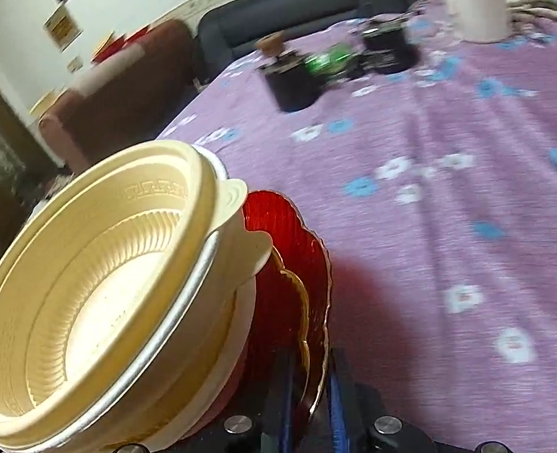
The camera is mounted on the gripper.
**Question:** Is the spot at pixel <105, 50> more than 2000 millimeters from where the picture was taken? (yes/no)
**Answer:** no

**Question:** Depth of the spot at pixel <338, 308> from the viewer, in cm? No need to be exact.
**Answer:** 19 centimeters

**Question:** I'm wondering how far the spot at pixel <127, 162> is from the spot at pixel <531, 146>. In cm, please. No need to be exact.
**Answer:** 26 centimeters

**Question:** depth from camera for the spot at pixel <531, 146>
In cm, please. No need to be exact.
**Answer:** 20 centimeters

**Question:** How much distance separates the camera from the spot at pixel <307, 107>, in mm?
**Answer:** 391 millimeters

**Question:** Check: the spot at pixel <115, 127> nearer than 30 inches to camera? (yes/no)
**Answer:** no

